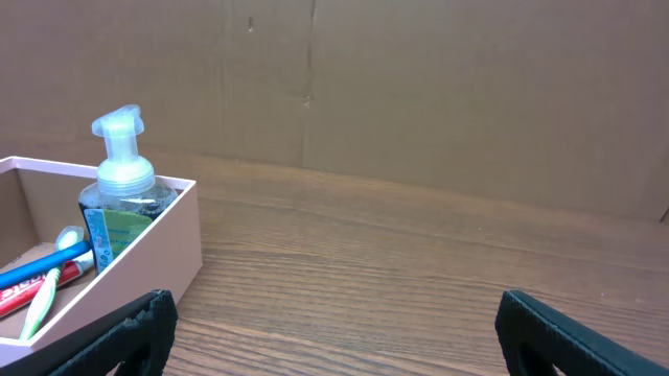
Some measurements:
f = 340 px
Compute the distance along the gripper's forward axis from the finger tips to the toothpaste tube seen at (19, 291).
15.1 centimeters in the pointing direction.
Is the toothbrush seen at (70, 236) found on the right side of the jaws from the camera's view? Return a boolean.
False
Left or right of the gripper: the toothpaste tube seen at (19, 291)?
Left, as far as I can tell.
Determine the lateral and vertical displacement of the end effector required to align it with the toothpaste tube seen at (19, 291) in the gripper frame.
Shift 26.9 centimeters to the left and 13.1 centimeters down.
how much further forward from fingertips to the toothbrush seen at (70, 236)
20.9 centimeters along the approach axis.
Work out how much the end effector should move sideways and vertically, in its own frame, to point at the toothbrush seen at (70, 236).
To center the toothbrush seen at (70, 236) on the tool axis, the gripper moves 26.1 centimeters to the left and 11.3 centimeters down.
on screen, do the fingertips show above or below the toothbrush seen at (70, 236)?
In the picture, the fingertips are below the toothbrush seen at (70, 236).
